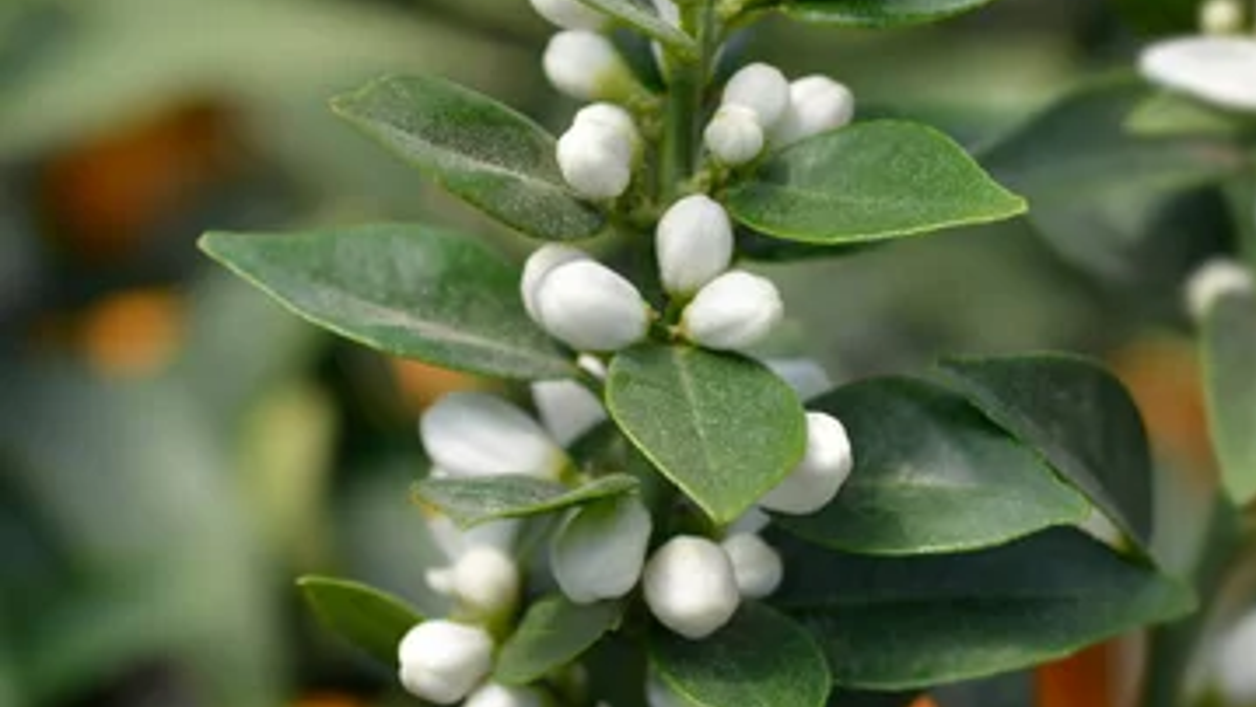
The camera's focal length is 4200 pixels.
the white flower bud seen at (488, 439) depth from viewpoint	42 cm
the surface at (851, 642) depth from viewpoint	42 cm
the surface at (886, 435) depth from viewpoint	41 cm
the green leaf seen at (970, 607) depth from viewpoint	42 cm
